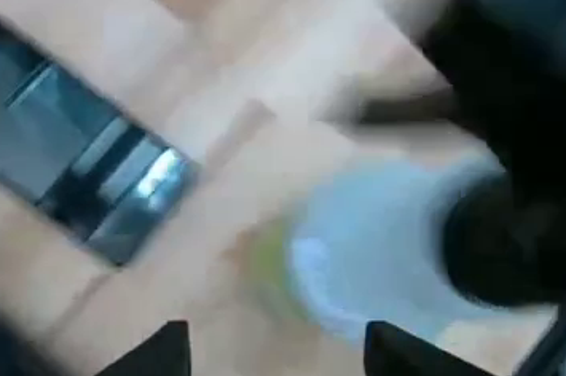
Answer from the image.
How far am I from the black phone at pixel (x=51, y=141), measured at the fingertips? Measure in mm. 244
